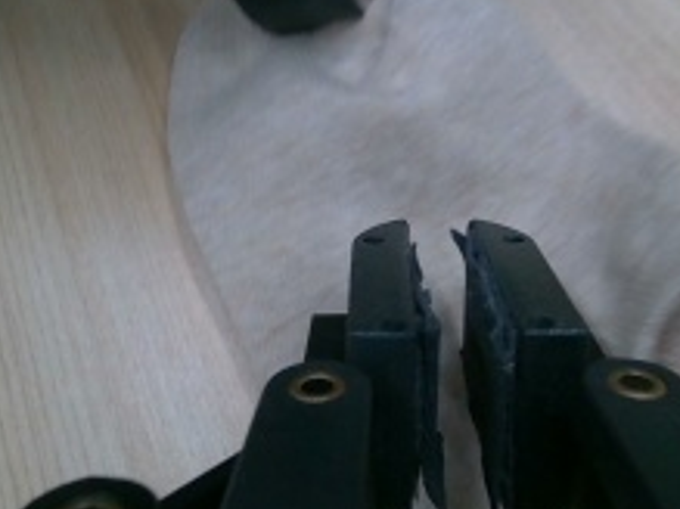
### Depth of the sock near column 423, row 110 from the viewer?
12.4 centimeters.

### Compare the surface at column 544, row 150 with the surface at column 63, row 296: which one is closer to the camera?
The surface at column 544, row 150.

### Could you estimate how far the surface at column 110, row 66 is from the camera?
16.2 centimeters.

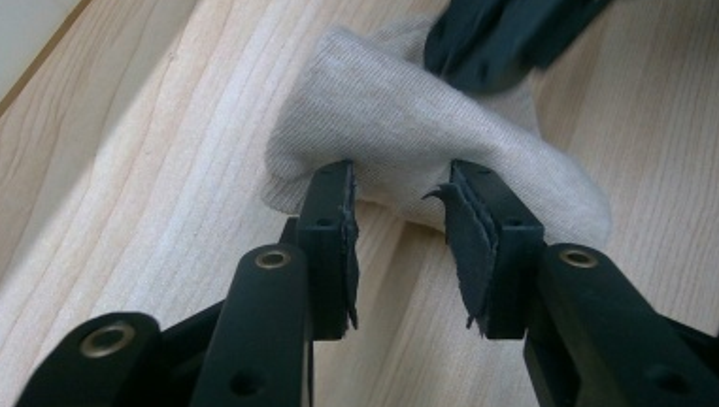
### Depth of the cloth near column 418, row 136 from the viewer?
9.3 centimeters.

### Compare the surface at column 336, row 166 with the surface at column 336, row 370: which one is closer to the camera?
The surface at column 336, row 166.

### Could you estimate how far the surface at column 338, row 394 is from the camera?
12.5 centimeters.

